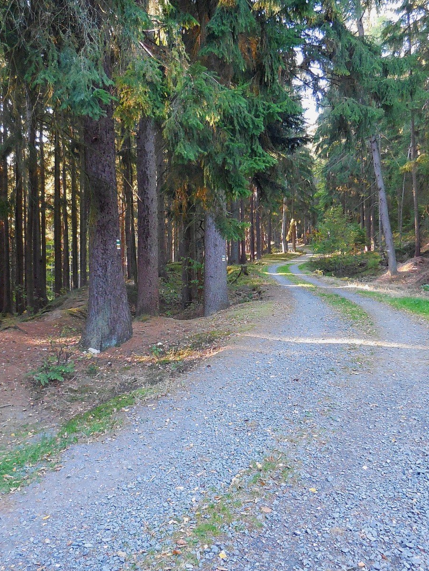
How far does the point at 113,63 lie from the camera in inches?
323

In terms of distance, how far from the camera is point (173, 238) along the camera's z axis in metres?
34.5

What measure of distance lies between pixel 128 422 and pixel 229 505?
2269 mm

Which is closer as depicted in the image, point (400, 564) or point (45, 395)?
point (400, 564)

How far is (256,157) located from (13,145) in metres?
5.84

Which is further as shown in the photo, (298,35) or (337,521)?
(298,35)

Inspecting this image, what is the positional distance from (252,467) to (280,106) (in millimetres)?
8527

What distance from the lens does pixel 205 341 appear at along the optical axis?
356 inches

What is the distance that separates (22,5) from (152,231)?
21.3ft

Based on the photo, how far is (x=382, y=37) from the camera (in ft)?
62.6

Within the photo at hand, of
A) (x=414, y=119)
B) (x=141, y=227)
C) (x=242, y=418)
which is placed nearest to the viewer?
(x=242, y=418)

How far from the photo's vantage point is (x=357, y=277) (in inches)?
987

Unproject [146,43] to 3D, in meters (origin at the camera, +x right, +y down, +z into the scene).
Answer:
(-1.29, -4.55, 7.50)

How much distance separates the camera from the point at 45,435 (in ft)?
16.7

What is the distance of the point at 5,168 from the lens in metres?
15.5

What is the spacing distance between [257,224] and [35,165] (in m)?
27.0

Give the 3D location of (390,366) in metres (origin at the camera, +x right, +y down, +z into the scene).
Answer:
(2.80, 1.29, 6.54)

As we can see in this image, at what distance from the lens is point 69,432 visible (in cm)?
512

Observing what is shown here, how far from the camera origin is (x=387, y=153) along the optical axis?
1077 inches

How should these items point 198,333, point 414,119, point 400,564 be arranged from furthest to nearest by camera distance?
point 414,119
point 198,333
point 400,564

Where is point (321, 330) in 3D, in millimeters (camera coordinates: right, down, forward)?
(2415, 1029, 9262)

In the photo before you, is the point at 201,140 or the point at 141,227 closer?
the point at 201,140

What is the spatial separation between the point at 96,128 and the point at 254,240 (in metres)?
29.7
